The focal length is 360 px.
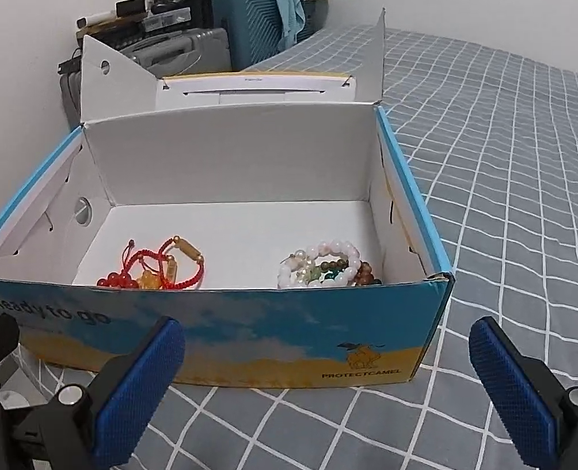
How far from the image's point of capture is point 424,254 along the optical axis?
0.19 m

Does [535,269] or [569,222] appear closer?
[535,269]

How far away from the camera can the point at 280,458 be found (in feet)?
0.65

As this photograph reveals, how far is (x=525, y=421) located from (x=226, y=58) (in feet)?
3.42

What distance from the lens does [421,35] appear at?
994 millimetres

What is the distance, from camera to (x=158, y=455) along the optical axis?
0.21 metres

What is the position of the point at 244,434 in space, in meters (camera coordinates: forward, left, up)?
(0.212, 0.033, -0.134)

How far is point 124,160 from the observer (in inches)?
14.70

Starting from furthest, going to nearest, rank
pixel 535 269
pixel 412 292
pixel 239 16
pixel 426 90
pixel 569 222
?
pixel 239 16, pixel 426 90, pixel 569 222, pixel 535 269, pixel 412 292

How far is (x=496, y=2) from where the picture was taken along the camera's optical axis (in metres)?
0.82

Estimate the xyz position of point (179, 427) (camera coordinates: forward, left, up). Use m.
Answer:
(0.221, 0.083, -0.138)

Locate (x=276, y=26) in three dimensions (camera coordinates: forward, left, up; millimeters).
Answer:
(997, 56, 662)

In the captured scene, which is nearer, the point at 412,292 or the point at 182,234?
the point at 412,292

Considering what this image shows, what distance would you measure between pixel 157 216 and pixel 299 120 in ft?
0.65

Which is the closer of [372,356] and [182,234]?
[372,356]

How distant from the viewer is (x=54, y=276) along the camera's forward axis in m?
0.30

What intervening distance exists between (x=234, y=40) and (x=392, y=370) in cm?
99.0

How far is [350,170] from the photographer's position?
0.37 metres

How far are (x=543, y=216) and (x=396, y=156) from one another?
0.847ft

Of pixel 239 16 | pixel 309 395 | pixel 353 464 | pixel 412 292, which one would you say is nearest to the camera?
pixel 412 292

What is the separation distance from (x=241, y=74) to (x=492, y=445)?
0.59 m

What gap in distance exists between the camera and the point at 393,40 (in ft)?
3.25

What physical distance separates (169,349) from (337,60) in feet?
3.29
